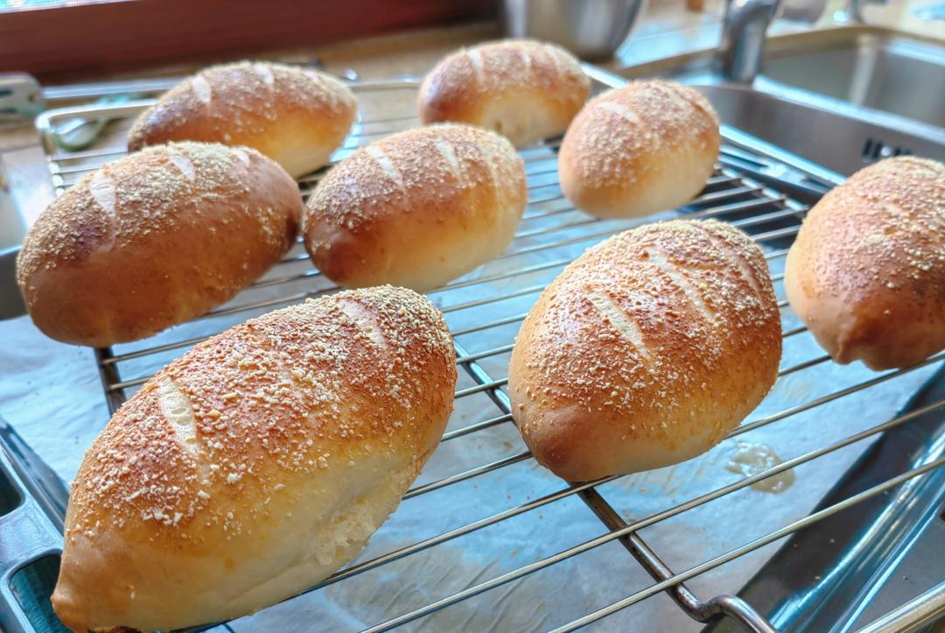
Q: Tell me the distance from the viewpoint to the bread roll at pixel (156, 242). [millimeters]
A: 375 millimeters.
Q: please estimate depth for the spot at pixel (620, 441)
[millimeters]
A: 311 millimeters.
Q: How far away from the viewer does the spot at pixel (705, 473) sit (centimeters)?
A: 36.5 centimeters.
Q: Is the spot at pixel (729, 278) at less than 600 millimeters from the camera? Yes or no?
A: Yes.
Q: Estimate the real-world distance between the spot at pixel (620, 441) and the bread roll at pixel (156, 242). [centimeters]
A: 19.6 centimeters.
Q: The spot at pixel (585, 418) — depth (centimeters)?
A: 31.1 centimeters.
